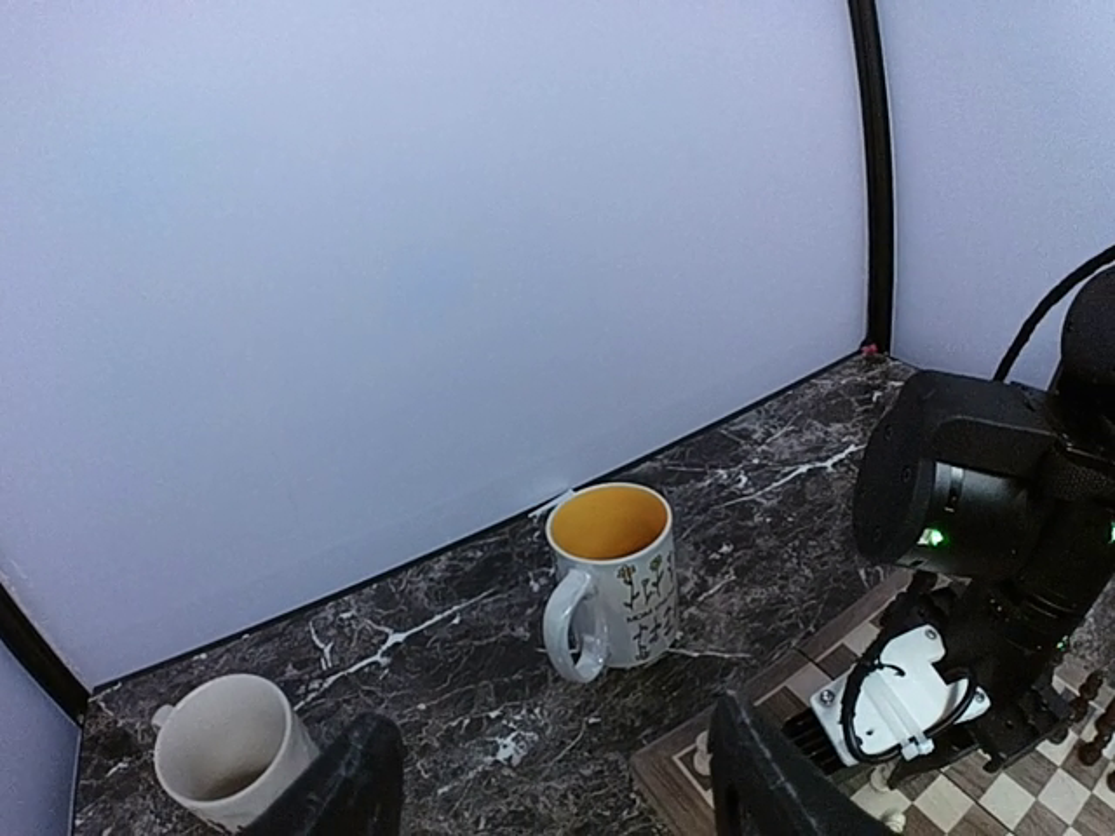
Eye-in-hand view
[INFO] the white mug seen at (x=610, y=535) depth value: 44 cm
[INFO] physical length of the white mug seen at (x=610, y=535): 14 cm
